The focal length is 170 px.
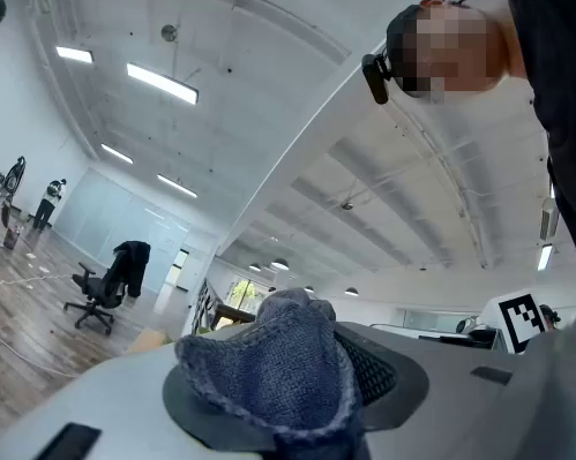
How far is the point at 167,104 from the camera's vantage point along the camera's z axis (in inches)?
107.72

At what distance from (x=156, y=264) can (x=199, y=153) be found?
336.1cm

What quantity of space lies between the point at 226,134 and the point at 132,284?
3.09 metres

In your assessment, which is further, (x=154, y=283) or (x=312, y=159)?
(x=154, y=283)

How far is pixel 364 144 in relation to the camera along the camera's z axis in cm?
249.9

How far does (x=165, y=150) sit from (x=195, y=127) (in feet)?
5.64

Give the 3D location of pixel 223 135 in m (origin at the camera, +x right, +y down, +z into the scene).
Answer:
(-1.335, -1.968, 3.284)

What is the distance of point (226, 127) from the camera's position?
3.06m

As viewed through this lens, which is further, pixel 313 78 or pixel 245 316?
pixel 313 78

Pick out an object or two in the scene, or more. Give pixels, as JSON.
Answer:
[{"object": "dark blue-grey cloth", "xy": [272, 372]}, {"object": "black office chair", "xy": [98, 288]}]

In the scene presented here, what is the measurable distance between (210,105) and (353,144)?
259.2 centimetres

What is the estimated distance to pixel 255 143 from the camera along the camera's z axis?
3265 mm

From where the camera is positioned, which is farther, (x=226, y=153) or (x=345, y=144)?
(x=226, y=153)

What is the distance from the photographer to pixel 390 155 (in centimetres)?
245.5

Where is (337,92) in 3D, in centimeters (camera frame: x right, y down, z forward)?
(25.8, -73.8, 78.3)

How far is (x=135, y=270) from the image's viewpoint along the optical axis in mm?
1583

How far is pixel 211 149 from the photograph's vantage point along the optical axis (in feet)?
12.35

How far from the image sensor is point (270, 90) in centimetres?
219.9
